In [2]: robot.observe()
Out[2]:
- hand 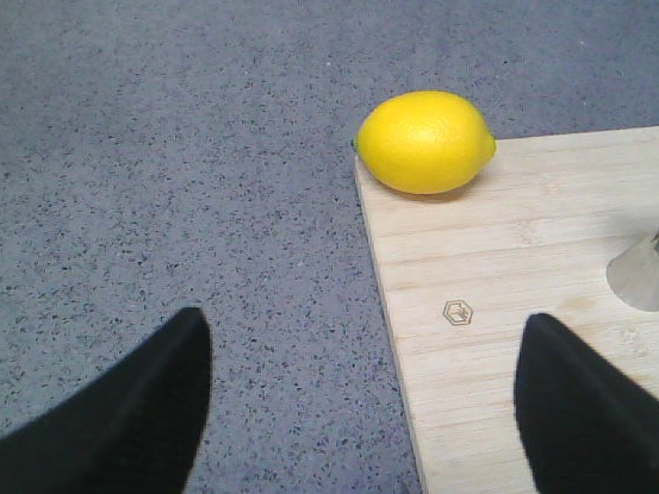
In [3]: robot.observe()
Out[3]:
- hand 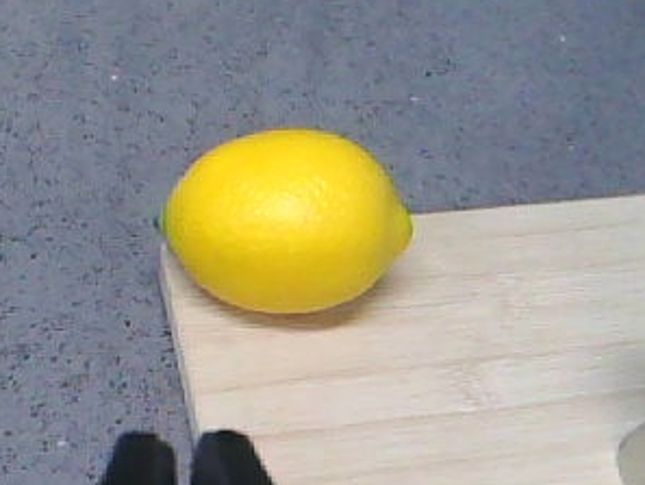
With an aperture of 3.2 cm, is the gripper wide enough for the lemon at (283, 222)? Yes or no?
no
